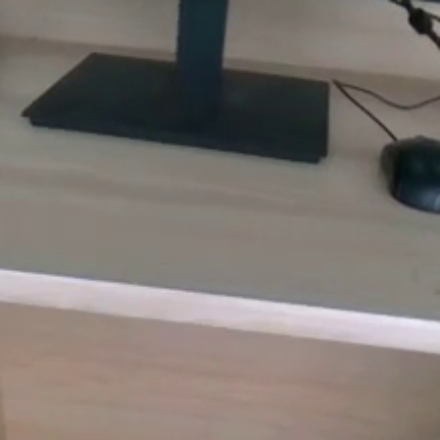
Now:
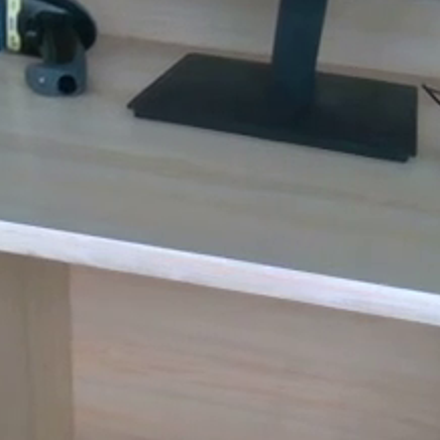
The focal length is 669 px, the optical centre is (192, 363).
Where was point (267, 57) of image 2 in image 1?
[171, 55]
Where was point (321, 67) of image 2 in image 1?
[228, 64]
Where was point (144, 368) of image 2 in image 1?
[74, 380]
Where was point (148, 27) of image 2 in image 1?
[49, 26]
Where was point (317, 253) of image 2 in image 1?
[223, 271]
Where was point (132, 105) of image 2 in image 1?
[28, 113]
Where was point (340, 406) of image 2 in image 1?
[276, 406]
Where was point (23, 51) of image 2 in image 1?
out of view
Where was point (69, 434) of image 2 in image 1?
out of view
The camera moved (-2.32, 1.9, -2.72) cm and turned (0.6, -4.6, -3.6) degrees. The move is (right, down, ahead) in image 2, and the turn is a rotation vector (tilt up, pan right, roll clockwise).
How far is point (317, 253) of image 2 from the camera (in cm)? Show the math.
In image 1: (223, 271)
Lens distortion: small
Without the rotation = (223, 271) rotated by (-0.6, 4.6, 3.6) degrees = (283, 281)
Disparity in x = 283 - 317 = -34 px
Pixels from centre = 283 - 192 = 91 px
Depth = (focal length · move right - pixels from centre · move ahead) / disparity = (669 · (-2.32) - 91 · (-2.72)) / (-34) = (-1552.08 - (-247.52)) / (-34) = -1304.56 / (-34) = 38.4 cm
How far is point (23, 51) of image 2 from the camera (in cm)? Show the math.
In image 1: out of view, so can't triangulate
Estimated depth ≈ 64.8 cm
